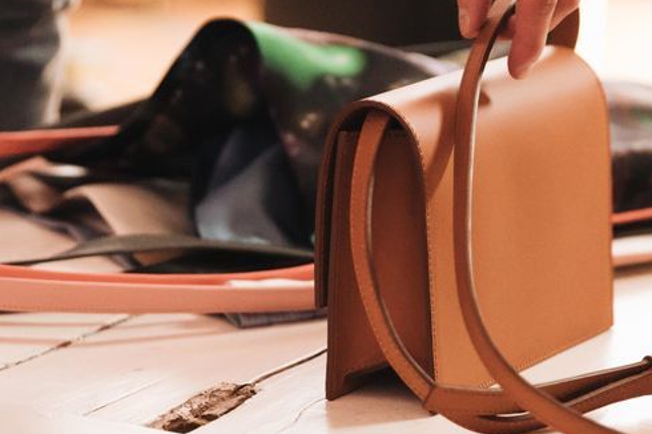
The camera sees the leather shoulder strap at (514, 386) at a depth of 4.0 ft.
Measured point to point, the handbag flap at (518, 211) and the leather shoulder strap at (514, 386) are 0.5 ft apart.
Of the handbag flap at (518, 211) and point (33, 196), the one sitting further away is point (33, 196).
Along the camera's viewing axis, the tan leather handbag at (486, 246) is 4.3 ft out.
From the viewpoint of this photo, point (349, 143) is 4.2 ft away.
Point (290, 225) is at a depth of 5.1 ft.
